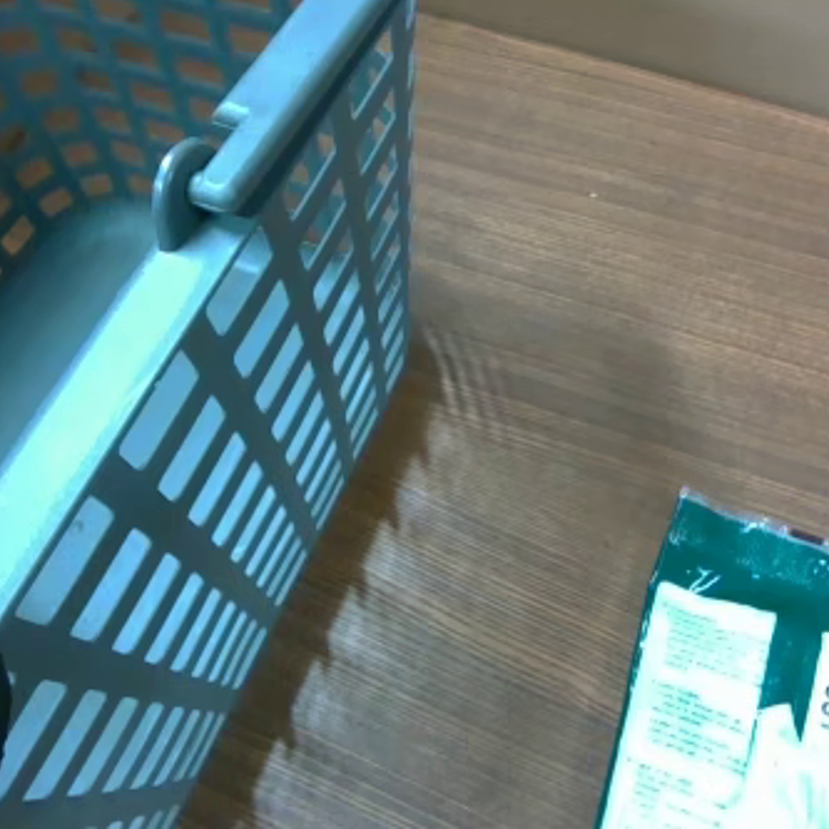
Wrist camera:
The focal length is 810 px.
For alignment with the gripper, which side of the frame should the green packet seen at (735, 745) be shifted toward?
Left
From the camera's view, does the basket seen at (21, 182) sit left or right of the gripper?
Left
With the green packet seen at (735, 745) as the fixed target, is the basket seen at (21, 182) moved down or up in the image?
Down
